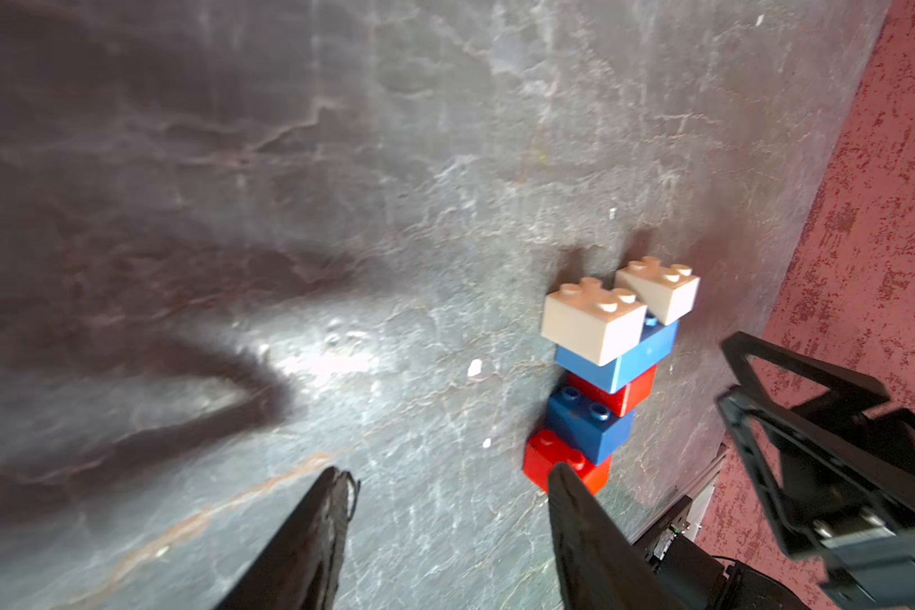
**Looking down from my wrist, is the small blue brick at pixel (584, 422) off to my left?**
No.

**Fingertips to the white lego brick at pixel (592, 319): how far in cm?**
9.2 centimetres.

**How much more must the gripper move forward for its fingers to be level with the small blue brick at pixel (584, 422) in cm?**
7.3 centimetres.

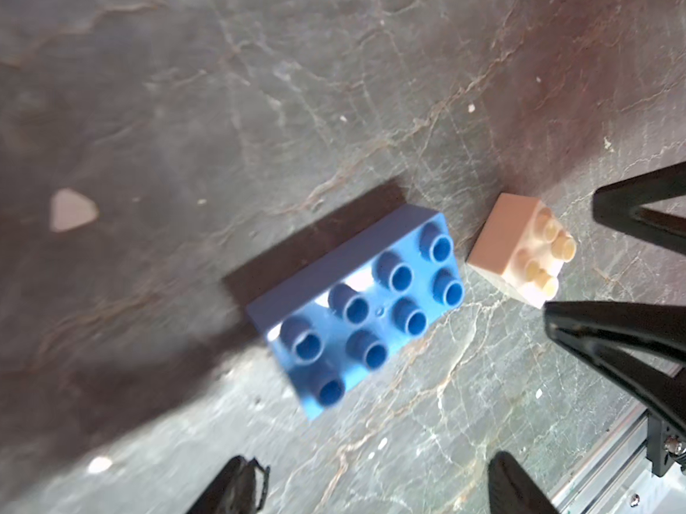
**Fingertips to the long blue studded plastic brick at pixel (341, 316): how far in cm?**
3.7 centimetres.

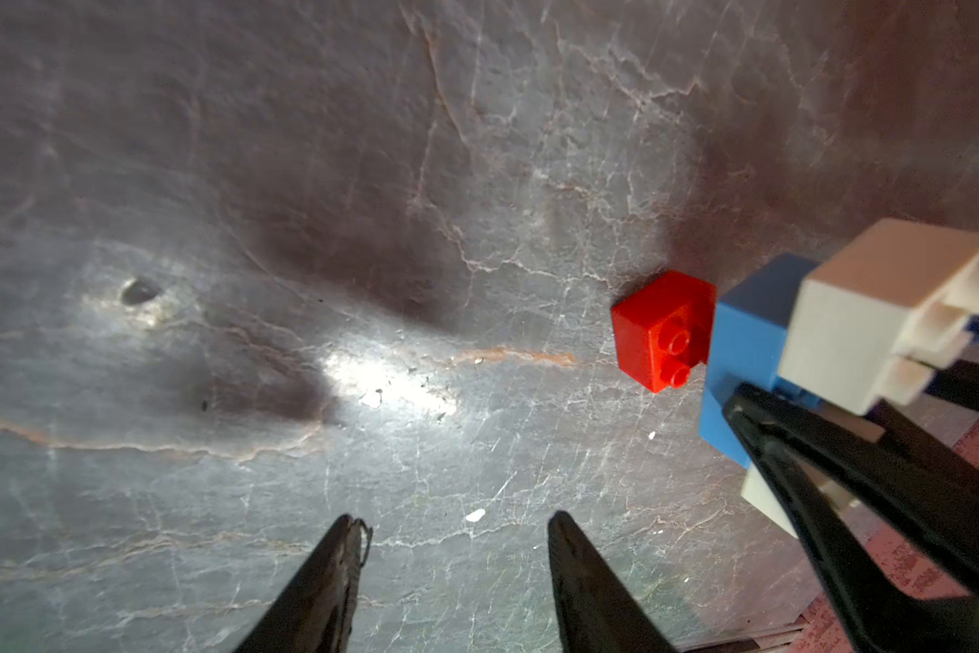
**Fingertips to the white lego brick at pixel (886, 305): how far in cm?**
10.8 centimetres.

